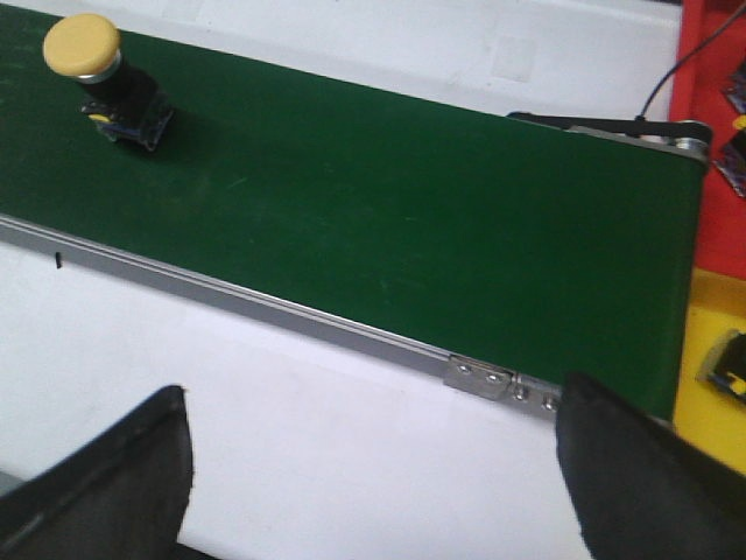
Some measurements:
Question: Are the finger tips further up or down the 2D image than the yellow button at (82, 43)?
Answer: down

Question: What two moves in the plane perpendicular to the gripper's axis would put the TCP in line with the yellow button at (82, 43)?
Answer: left: 0.149 meters, up: 0.073 meters

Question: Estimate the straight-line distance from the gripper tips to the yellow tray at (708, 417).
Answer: 0.304 meters

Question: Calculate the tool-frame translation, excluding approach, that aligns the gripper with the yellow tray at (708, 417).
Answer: right: 0.195 meters, down: 0.132 meters

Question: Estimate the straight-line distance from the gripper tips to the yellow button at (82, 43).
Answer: 0.269 meters

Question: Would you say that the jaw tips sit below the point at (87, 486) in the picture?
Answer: no

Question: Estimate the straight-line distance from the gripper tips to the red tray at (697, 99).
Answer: 0.416 meters

